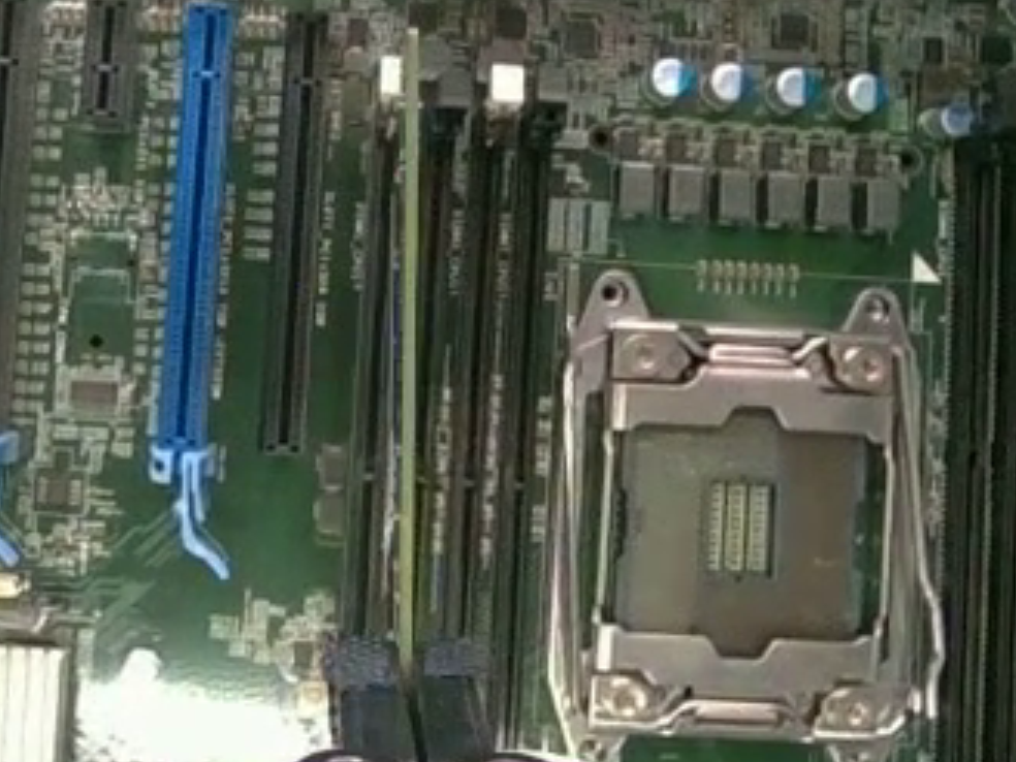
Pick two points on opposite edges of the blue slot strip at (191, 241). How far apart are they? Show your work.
Actual span ≈ 10.8 cm
Edges: (188, 549), (194, 4)
Apparent span = √((194 - 188)² + (549 - 4)²) = 545 px
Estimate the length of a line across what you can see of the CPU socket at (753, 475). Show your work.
Actual span ≈ 8.4 cm
Edges: (735, 736), (764, 325)
Apparent span = √((764 - 735)² + (736 - 325)²) = 412 px
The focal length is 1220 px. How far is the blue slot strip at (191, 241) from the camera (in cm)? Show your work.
Distance from the camera = focal length · actual span / apparent span = 1220 · 10.8 / 545 = 24.2 cm
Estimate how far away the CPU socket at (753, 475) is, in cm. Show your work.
Distance from the camera = focal length · actual span / apparent span = 1220 · 8.4 / 412 = 24.9 cm
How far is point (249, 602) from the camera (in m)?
0.249
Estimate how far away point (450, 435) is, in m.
0.251
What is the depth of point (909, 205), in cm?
25.9
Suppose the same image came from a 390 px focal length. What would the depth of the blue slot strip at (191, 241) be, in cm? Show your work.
Distance from the camera = focal length · actual span / apparent span = 390 · 10.8 / 545 = 7.7 cm
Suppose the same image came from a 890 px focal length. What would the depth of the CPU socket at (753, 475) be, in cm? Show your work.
Distance from the camera = focal length · actual span / apparent span = 890 · 8.4 / 412 = 18.1 cm
